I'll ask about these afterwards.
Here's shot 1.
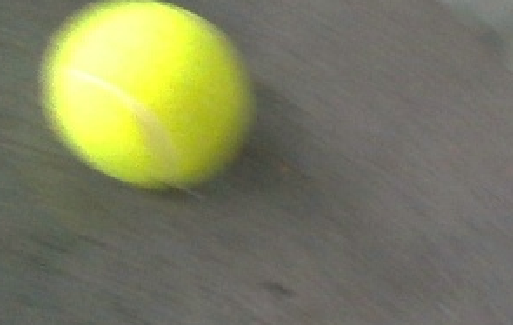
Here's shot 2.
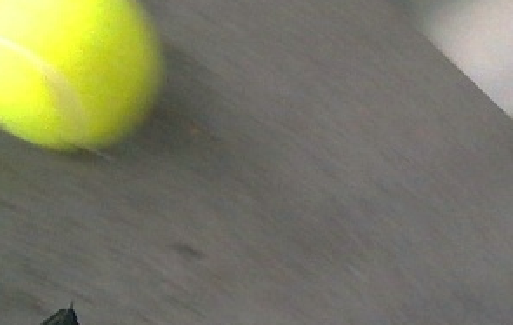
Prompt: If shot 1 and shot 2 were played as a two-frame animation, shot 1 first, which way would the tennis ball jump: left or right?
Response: Left.

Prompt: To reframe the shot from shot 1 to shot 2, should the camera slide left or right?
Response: Right.

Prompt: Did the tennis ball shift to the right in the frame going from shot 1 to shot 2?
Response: No.

